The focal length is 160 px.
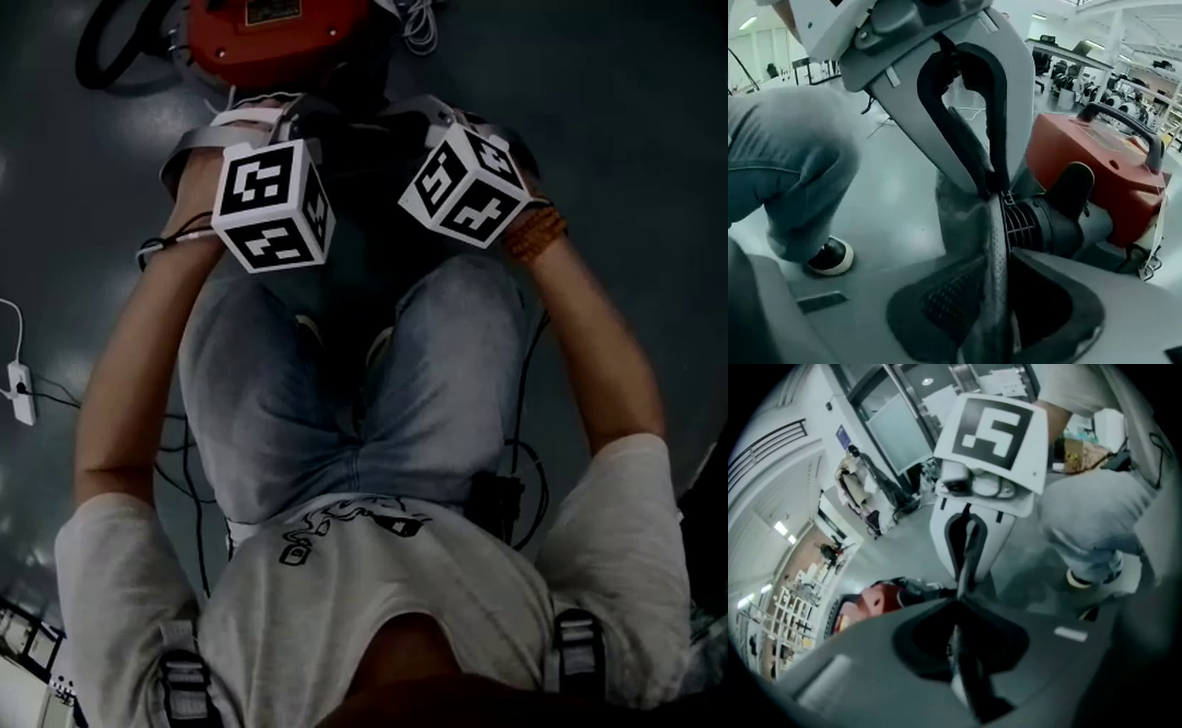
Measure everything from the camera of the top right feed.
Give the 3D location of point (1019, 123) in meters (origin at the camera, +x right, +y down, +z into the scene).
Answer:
(0.042, -0.039, 0.099)

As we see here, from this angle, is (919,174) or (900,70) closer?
(900,70)

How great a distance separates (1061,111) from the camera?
70.44 inches

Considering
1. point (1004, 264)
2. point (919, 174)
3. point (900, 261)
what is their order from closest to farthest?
point (1004, 264) → point (900, 261) → point (919, 174)

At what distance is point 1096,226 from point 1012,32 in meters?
0.17

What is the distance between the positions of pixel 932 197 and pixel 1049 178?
1.740ft

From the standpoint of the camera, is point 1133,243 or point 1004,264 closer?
point 1004,264

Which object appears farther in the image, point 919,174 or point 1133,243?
point 919,174

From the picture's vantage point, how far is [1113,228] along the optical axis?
11.5cm

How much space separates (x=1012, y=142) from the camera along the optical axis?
103mm

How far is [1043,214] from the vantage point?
0.389 feet

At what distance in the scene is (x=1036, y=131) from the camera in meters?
0.18

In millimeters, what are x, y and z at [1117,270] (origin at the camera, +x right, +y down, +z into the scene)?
(169, 106, 117)

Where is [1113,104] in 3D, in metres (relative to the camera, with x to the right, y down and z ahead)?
(1.977, -0.987, 1.347)

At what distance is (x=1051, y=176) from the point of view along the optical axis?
15.3 cm

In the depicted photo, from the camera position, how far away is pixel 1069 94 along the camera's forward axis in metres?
1.73

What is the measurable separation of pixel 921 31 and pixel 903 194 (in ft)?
2.02

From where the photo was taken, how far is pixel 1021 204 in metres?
0.13

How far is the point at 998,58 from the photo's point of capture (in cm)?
9.1

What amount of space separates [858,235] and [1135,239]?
674 mm

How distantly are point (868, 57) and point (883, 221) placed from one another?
1.828 ft

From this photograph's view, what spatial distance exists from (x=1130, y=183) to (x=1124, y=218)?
40 mm

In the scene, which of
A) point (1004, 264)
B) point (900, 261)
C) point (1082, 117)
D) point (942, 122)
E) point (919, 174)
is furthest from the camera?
point (919, 174)
